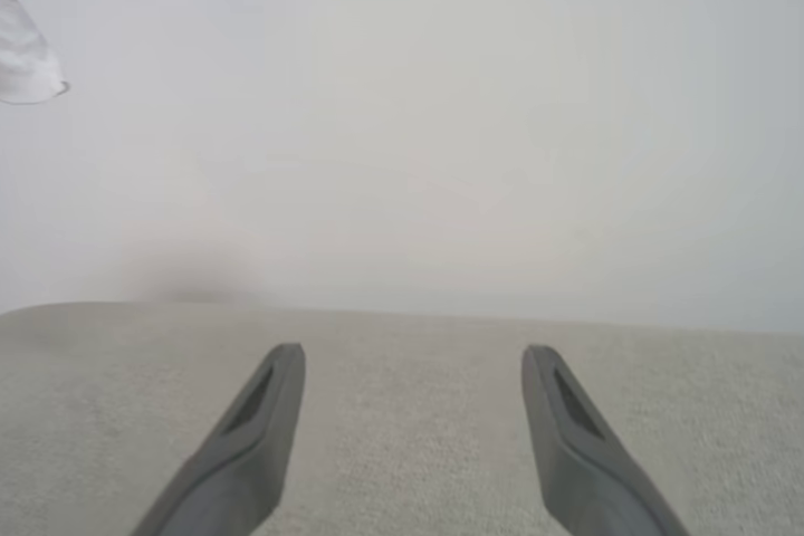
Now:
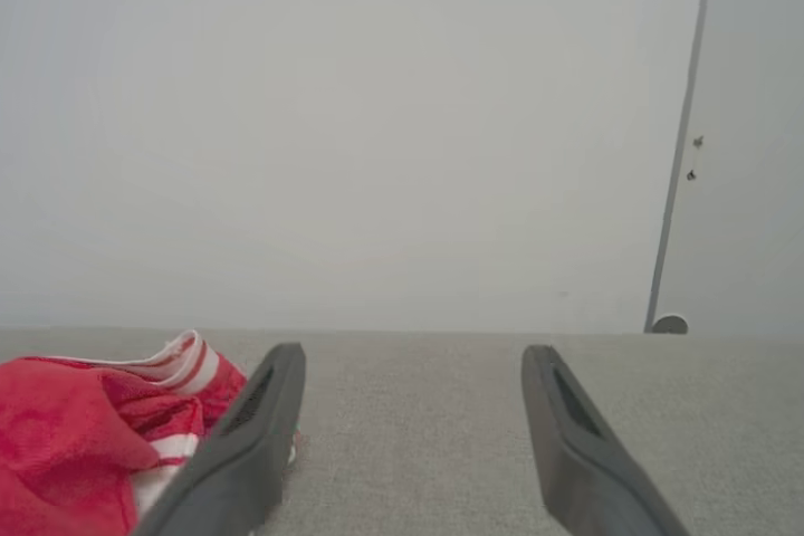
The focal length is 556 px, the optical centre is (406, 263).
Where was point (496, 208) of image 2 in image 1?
[748, 168]
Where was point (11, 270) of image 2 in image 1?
[205, 239]
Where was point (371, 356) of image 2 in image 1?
[614, 357]
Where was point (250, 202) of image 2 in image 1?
[442, 167]
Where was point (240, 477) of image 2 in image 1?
on the gripper
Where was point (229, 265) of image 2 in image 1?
[417, 236]
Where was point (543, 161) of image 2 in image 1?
out of view
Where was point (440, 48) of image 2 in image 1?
out of view
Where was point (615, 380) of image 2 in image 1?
out of view
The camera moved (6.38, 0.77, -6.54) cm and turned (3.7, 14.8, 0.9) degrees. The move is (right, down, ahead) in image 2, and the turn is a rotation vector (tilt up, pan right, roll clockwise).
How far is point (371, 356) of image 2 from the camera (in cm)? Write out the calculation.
Match in image 1: (614, 357)
Lens distortion: small
Without the rotation = (614, 357) rotated by (-3.7, -14.8, -0.9) degrees = (465, 386)
Parallax in x = 465 − 371 = 94 px
Pixels from centre = 465 − 406 = 59 px
Depth = (focal length × move right − pixels from centre × move ahead) / parallax = (556 × 6.38 − 59 × (-6.54)) / 94 = (3547.28 − (-385.86)) / 94 = 3933.14 / 94 = 41.8 cm
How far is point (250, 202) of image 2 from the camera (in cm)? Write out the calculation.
Match in image 1: (442, 167)
Lens distortion: small
Without the rotation = (442, 167) rotated by (-3.7, -14.8, -0.9) degrees = (296, 203)
Parallax in x = 296 − 250 = 46 px
Pixels from centre = 296 − 406 = -110 px
Depth = (focal length × move right − pixels from centre × move ahead) / parallax = (556 × 6.38 − (-110) × (-6.54)) / 46 = (3547.28 − 719.4) / 46 = 2827.88 / 46 = 61.5 cm
